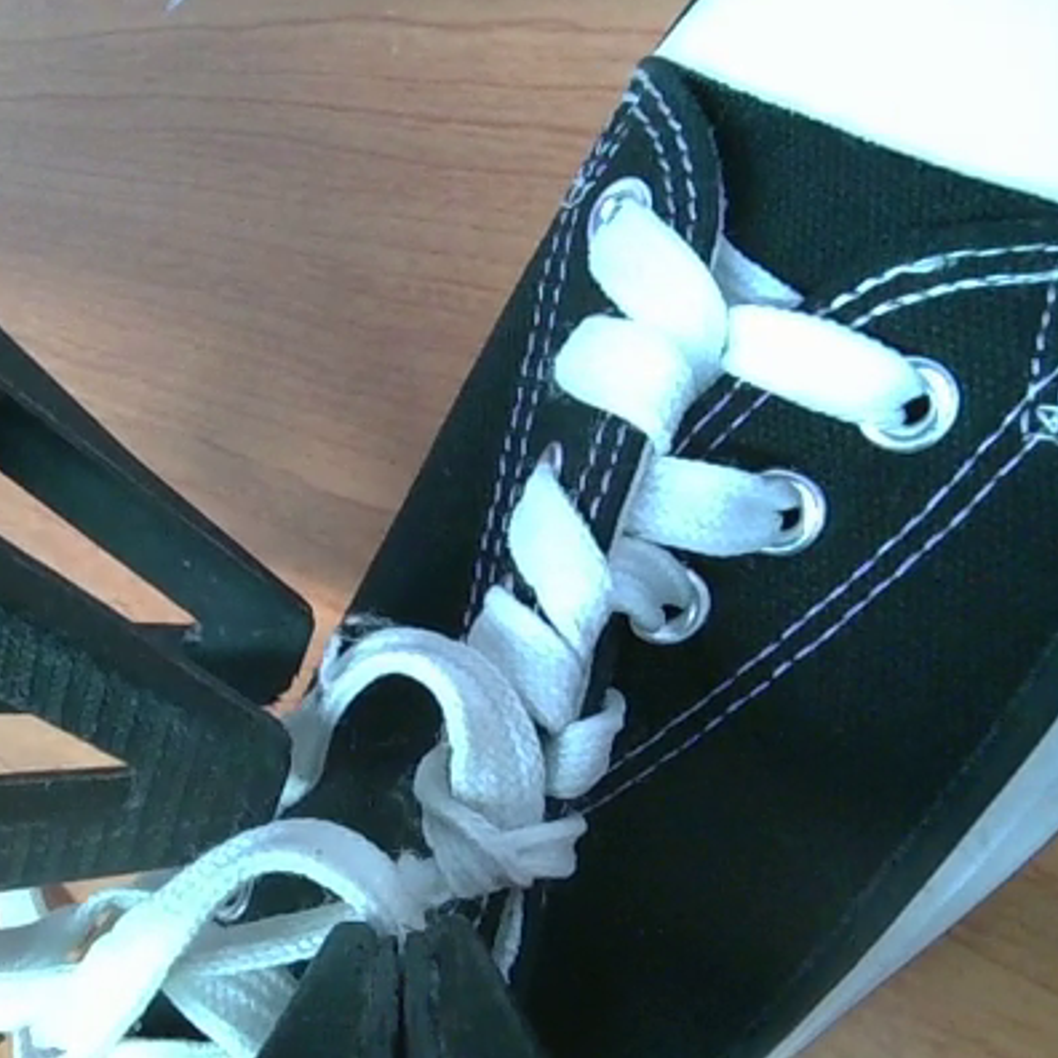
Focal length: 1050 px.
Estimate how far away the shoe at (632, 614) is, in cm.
12.4
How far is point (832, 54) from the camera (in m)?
0.113
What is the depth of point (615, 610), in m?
0.109
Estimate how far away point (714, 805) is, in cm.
11.8
